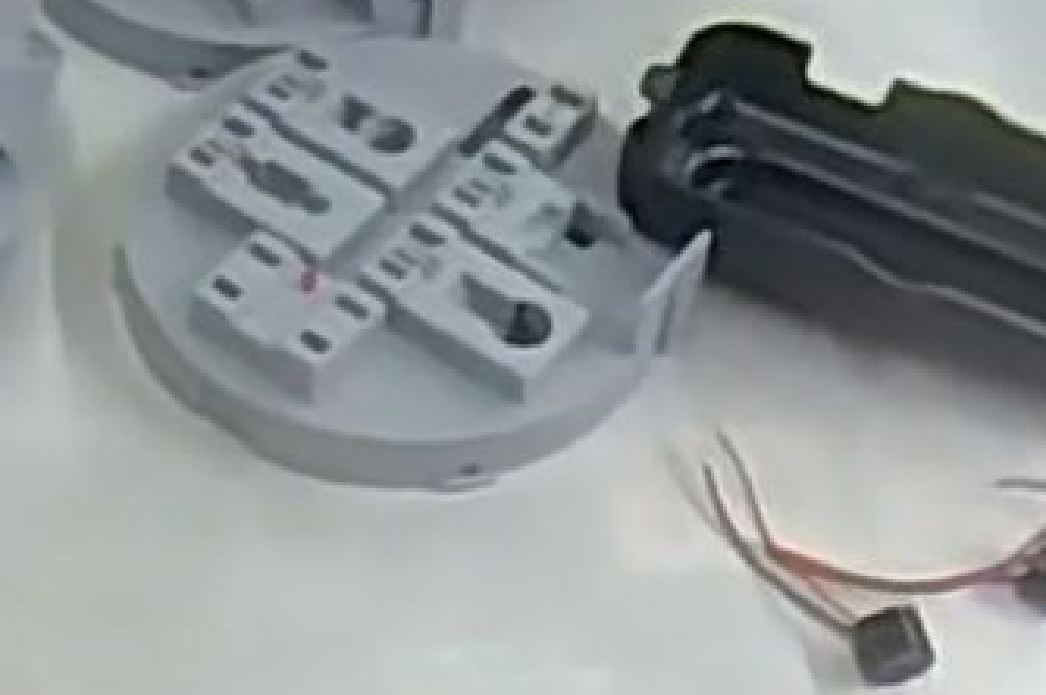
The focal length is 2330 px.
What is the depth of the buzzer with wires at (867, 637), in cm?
41.3
